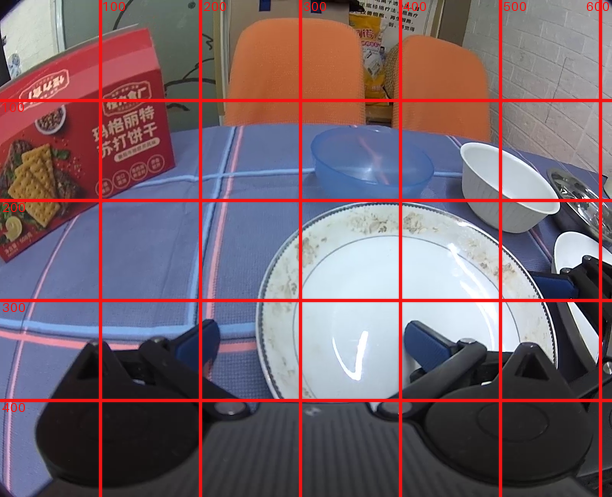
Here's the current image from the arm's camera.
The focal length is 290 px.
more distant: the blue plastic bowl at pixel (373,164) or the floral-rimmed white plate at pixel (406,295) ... The blue plastic bowl
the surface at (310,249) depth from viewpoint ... 6.6 in
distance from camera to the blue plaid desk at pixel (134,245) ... 7.4 in
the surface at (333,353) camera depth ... 5.6 in
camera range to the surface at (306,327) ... 5.8 in
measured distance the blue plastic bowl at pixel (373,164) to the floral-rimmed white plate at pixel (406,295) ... 6.1 in
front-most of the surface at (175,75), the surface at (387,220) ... The surface at (387,220)
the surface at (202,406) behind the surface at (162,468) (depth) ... 0.9 in
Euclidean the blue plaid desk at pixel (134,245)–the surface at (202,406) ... 6.9 in
